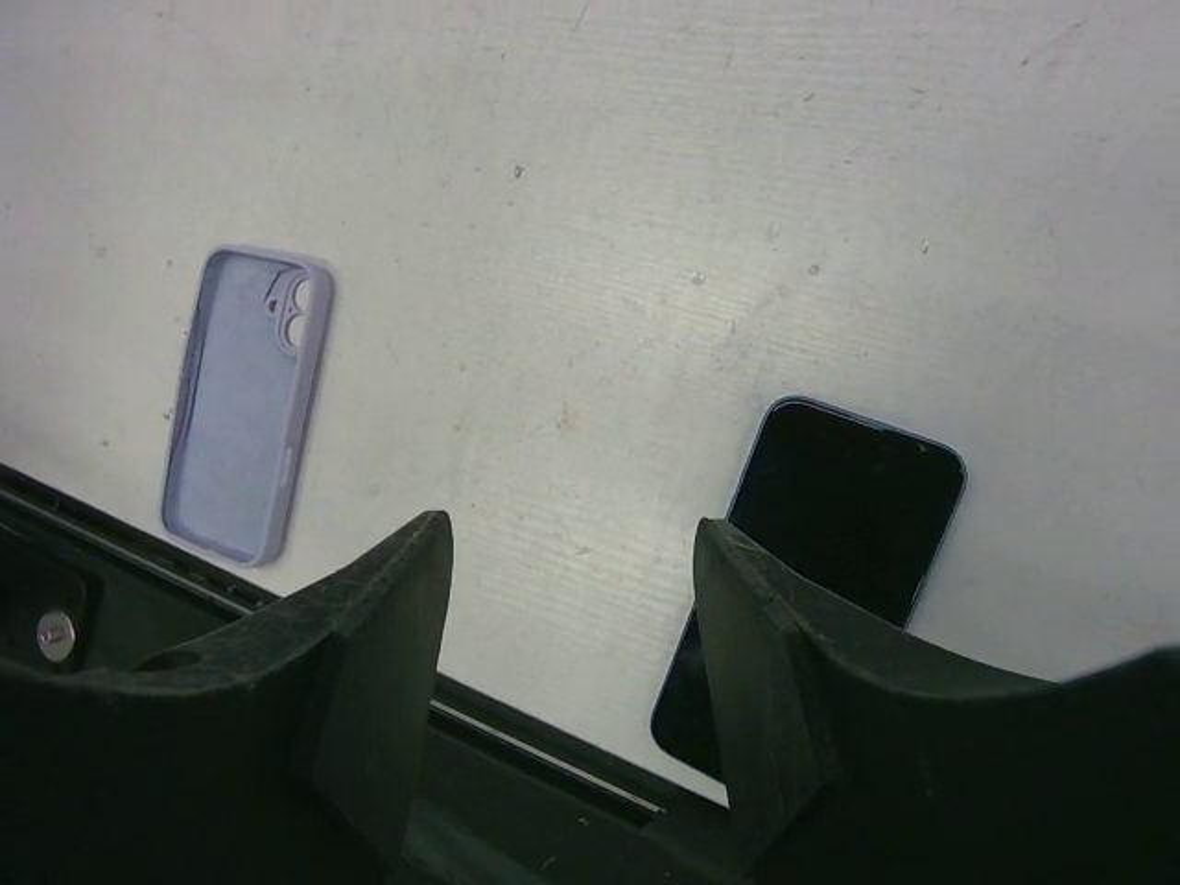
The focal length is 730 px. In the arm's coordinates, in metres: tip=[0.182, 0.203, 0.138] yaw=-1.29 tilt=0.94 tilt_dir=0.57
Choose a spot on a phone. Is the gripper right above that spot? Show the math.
Phone: at (845, 496)
Going straight down, the gripper lands at: (708, 495)
Error right in the picture: about 0.050 m
Error up in the picture: about 0.000 m
Picture right, in the arm's axes = (cos(yaw), sin(yaw)) = (cos(-1.29), sin(-1.29)) = (0.277, -0.961)
Picture up, in the arm's axes = (-sin(yaw), cos(yaw)) = (0.961, 0.277)
Move = error right * picture right + error up * picture up = 0.050 * (0.277, -0.961) + 0.000 * (0.961, 0.277) = (0.014, -0.048) m
Target = tip + move = (0.182, 0.203) + (0.014, -0.048) = (0.196, 0.155) m
Length of the move = sqrt(0.014^2 + (-0.048)^2) = 0.050 m
Lined up (within 0.02 m)? 0.050 >= 0.02, so no
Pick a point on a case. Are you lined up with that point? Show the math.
Case: at (264, 303)
Going straight down, the gripper lands at: (708, 495)
Error right in the picture: about -0.218 m
Error up in the picture: about 0.088 m
Picture right, in the arm's axes = (cos(yaw), sin(yaw)) = (cos(-1.29), sin(-1.29)) = (0.277, -0.961)
Picture up, in the arm's axes = (-sin(yaw), cos(yaw)) = (0.961, 0.277)
Move = error right * picture right + error up * picture up = -0.218 * (0.277, -0.961) + 0.088 * (0.961, 0.277) = (0.024, 0.234) m
Target = tip + move = (0.182, 0.203) + (0.024, 0.234) = (0.206, 0.437) m
Length of the move = sqrt(0.024^2 + 0.234^2) = 0.235 m
Lined up (within 0.02 m)? 0.235 >= 0.02, so no
